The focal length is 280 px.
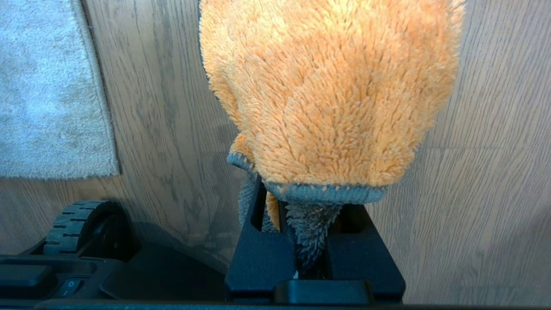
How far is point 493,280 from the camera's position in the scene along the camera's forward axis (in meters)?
0.56

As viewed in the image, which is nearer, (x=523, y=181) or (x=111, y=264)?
(x=111, y=264)

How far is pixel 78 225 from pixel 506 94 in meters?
0.69

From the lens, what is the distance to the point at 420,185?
0.49 metres

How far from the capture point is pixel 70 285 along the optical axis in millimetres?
333

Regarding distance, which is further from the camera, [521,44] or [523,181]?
[523,181]

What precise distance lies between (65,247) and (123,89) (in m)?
0.25

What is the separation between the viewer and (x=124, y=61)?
424mm

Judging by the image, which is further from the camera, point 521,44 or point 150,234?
point 150,234

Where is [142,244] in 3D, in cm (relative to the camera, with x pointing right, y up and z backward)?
(-26.7, -18.1, -55.4)

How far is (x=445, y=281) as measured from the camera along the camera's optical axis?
56.9 centimetres

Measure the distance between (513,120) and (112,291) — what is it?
0.63 m

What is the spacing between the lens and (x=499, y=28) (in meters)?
0.39

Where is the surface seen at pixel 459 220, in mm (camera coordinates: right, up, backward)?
(348, -125, -516)

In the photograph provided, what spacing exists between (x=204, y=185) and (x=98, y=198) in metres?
0.21

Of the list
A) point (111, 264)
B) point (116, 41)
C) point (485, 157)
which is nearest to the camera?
point (111, 264)

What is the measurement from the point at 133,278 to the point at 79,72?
12.40 inches

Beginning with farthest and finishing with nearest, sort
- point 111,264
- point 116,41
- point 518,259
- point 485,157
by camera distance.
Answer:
1. point 518,259
2. point 485,157
3. point 116,41
4. point 111,264

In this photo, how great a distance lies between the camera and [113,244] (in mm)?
483

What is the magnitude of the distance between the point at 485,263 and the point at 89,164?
772 millimetres

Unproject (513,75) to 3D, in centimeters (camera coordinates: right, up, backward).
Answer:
(36.4, 12.0, -41.6)

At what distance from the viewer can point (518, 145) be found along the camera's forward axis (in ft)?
1.49

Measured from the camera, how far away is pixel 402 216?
20.18 inches
